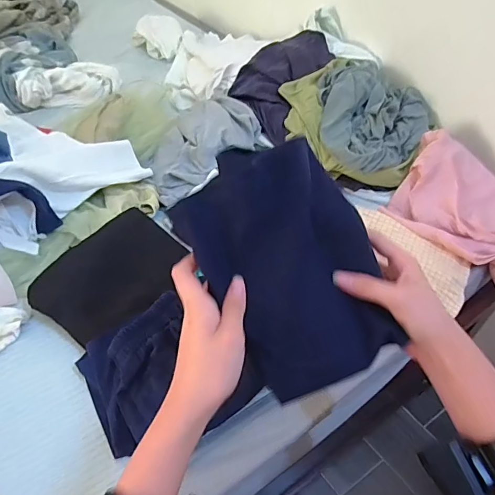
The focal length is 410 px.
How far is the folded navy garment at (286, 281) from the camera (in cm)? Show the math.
Endpoints: (226, 151), (353, 373)
Actual size ≈ 22.1 cm
Apparent size = √((353 - 226)² + (373 - 151)²) = 256 px
Distance = focal length · actual size / apparent size = 410 · 22.1 / 256 = 35.4 cm
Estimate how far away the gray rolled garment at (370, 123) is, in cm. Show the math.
Endpoints: (320, 122), (436, 122)
Actual size ≈ 22.1 cm
Apparent size = 436 - 320 = 116 px
Distance = focal length · actual size / apparent size = 410 · 22.1 / 116 = 78.1 cm
